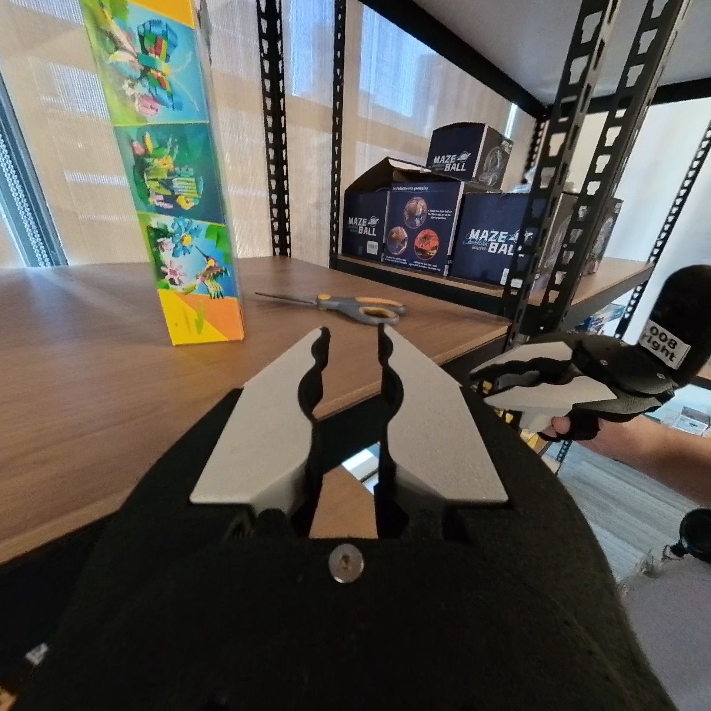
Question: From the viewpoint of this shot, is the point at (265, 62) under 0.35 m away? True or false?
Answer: False.

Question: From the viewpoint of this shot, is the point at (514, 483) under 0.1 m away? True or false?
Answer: True.

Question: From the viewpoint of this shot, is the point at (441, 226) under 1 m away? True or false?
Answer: True.

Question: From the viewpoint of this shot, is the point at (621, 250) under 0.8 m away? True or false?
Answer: False.

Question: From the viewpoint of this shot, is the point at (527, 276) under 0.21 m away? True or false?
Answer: False.

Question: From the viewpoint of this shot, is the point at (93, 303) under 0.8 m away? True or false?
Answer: True.

